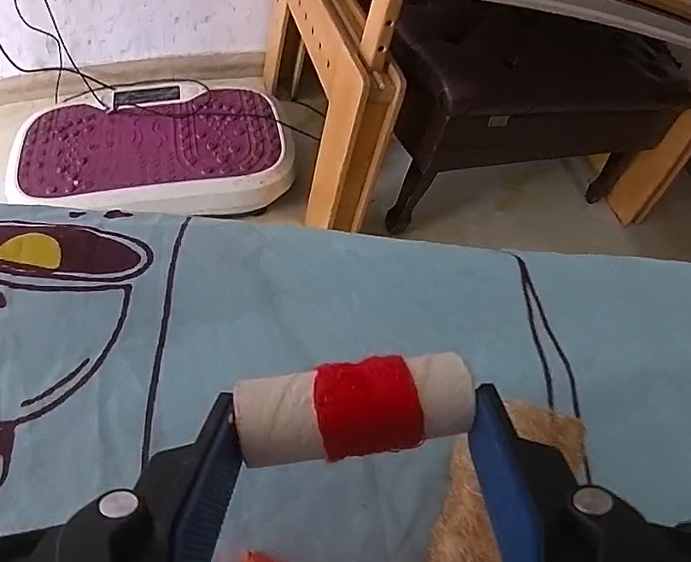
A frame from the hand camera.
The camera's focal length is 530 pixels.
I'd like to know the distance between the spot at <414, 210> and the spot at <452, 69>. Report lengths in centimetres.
48 centimeters
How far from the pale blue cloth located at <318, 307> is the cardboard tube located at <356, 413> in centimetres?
10 centimeters
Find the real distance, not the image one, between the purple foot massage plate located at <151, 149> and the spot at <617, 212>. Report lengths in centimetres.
134 centimeters
